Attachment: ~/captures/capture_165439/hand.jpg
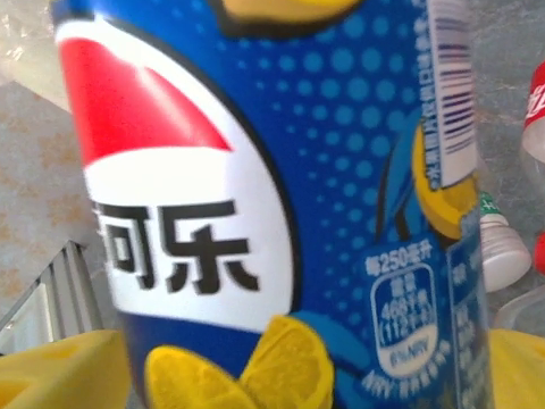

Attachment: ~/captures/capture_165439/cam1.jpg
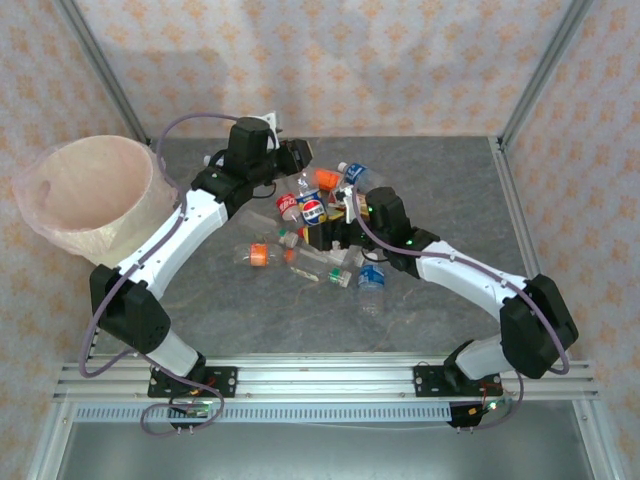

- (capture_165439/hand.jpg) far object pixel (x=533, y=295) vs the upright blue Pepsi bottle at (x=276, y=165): pixel (x=533, y=295)
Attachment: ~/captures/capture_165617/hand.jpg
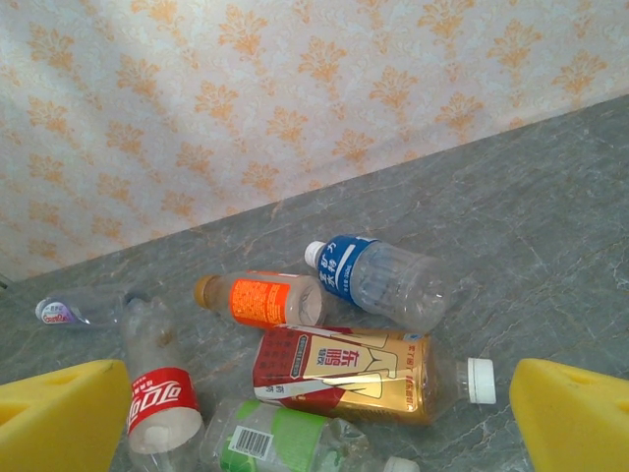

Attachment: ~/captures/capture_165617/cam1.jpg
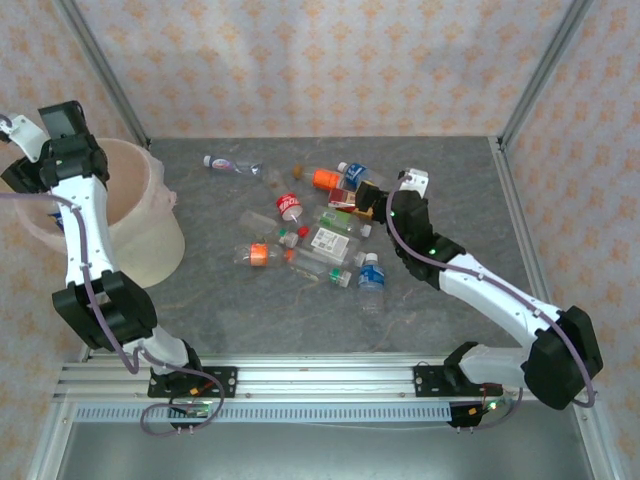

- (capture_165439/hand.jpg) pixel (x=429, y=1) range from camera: 60 millimeters
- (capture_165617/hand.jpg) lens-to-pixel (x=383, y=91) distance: 474 millimeters
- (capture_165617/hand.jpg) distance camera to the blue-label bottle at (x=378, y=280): 328 millimeters
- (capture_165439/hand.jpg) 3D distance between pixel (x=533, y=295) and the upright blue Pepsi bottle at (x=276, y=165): 201 millimeters
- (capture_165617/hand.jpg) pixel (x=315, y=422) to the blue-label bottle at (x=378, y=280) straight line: 121 millimeters
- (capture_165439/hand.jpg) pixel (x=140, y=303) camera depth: 67 millimeters
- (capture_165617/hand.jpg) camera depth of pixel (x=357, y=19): 418 millimeters
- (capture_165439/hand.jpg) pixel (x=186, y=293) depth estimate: 63 millimeters
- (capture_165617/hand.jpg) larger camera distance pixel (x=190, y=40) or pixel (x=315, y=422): pixel (x=190, y=40)
